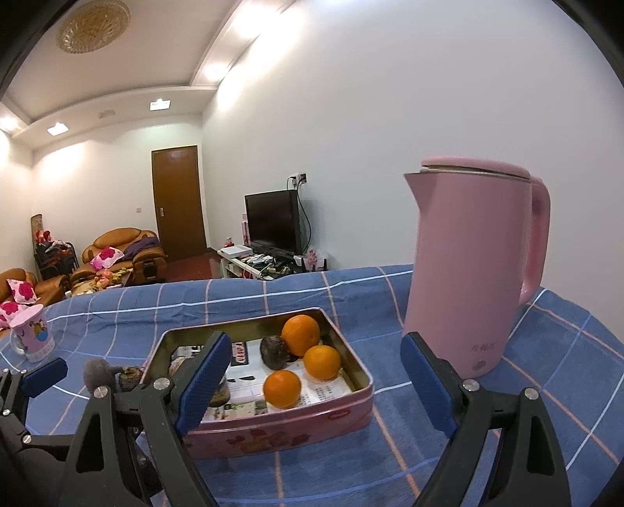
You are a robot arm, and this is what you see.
From the look of it, the surface at [373, 233] is 1.27 m from the camera.
The depth of the tall pink kettle seen at [468, 265] is 0.17 m.
The surface at [465, 91] sits 0.63 m from the camera.
The estimated depth of the tin seen at [351, 363] from the camera is 0.21 m.
The picture puts the surface at [397, 184] at a depth of 1.07 m.
In this image, the depth of the surface at [244, 255] is roughly 2.05 m.
A string stretched from the tin seen at [351, 363] to the tall pink kettle seen at [468, 265] would measure 0.14 m.
Taking depth into account, the surface at [202, 153] and the surface at [397, 184] are 3.99 m apart.
